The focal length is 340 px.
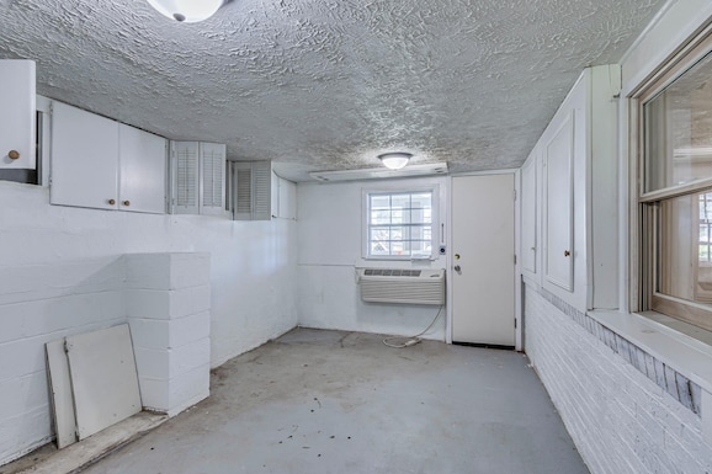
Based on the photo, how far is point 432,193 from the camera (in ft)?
14.6

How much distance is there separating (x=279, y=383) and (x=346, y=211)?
250cm

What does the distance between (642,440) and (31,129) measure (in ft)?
9.35

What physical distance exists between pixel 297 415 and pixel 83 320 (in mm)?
1607

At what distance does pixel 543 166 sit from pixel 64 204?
11.0 ft

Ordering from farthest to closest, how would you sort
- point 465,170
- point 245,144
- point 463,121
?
point 465,170, point 245,144, point 463,121

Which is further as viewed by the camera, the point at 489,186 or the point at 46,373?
the point at 489,186

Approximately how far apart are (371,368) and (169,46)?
3.04 meters

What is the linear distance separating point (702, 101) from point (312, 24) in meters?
1.48

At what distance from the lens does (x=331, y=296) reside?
4.96 m

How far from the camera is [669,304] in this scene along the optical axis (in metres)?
1.42

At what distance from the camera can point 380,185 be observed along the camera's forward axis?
15.3 ft

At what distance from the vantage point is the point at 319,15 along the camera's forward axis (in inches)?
52.2

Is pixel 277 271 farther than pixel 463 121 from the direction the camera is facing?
Yes

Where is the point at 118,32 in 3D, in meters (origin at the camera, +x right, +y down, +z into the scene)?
(-0.97, -0.84, 1.46)

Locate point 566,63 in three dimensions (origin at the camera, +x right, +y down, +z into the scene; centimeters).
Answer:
(102, -84, 166)

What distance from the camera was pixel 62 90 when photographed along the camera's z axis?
6.62 ft

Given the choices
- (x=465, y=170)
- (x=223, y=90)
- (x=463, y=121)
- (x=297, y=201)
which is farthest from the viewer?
(x=297, y=201)

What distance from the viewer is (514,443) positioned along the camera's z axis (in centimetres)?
213

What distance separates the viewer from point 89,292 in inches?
95.2

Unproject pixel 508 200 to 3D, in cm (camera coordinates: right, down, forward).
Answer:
(182, -44, 405)

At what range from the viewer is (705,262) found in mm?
1185

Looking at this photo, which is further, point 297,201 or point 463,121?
point 297,201
